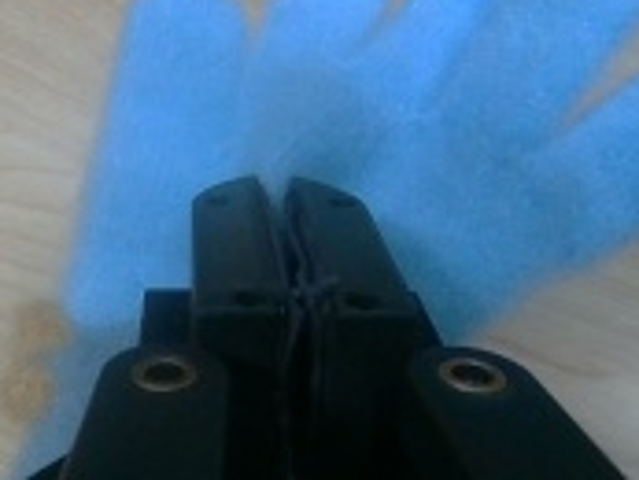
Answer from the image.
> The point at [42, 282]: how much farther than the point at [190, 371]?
~4.3 inches
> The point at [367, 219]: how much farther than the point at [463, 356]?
~1.3 inches
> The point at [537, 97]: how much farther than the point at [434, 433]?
~5.3 inches
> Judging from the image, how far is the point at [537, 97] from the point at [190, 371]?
~6.0 inches
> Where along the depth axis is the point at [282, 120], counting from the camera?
~7.9 inches
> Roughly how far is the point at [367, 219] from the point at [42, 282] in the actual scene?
~4.0 inches
